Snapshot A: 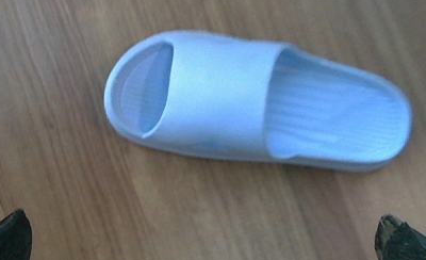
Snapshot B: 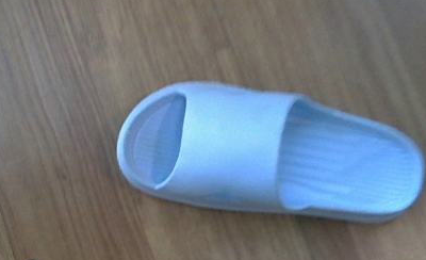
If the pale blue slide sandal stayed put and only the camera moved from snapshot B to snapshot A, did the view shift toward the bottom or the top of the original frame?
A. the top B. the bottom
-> B.
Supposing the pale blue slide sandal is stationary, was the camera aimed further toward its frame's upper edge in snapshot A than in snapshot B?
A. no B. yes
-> A.
